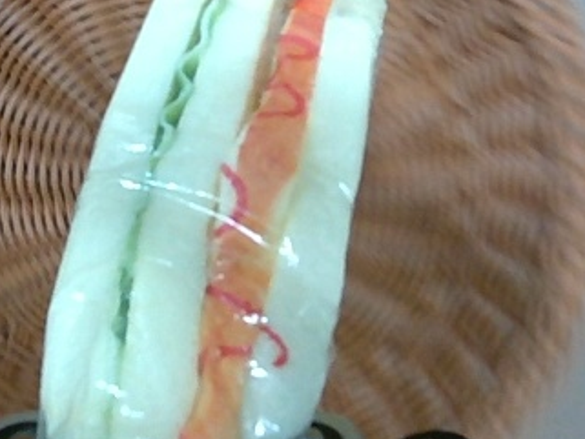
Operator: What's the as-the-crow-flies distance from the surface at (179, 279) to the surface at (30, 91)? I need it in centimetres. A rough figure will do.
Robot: Estimated: 19 cm.
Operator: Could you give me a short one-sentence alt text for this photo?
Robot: White-bread sandwiches with green and orange fillings, wrapped in clear plastic, over a brown wicker basket.
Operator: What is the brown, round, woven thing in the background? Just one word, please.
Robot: Basket
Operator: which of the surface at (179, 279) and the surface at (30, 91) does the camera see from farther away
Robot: That would be the surface at (30, 91).
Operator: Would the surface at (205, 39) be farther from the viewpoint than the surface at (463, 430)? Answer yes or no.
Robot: No.
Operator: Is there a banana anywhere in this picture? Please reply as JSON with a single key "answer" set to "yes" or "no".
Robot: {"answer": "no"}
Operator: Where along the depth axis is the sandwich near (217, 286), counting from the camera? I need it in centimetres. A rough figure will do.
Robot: 12 cm from the camera.
